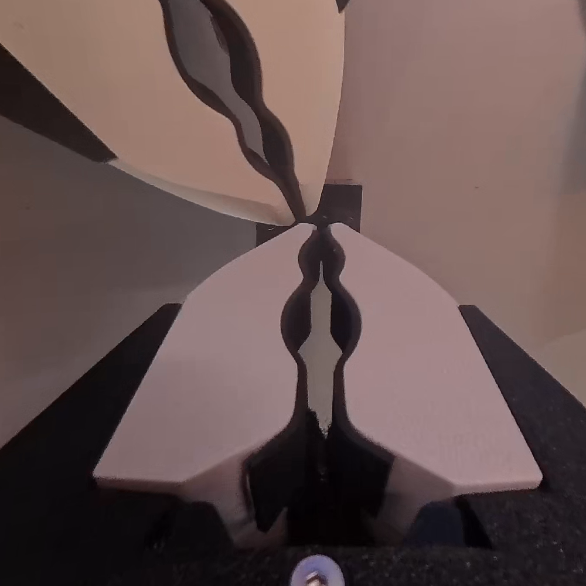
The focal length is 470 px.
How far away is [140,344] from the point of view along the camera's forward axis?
0.293 feet

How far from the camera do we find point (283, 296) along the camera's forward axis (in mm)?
99

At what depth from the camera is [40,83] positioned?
0.085m

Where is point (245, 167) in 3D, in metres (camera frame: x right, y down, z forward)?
(-0.011, -0.031, 0.112)

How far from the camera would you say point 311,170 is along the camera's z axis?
0.122m

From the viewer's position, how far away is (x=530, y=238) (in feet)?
0.583

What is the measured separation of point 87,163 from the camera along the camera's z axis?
17.6cm

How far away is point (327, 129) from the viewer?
0.117 m

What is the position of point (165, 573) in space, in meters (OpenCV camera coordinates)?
(-0.013, 0.030, 0.054)

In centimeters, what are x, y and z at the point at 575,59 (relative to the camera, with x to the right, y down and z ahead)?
(10.3, -8.5, 15.8)

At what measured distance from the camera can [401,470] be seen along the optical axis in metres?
0.067

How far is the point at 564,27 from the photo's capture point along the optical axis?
155mm
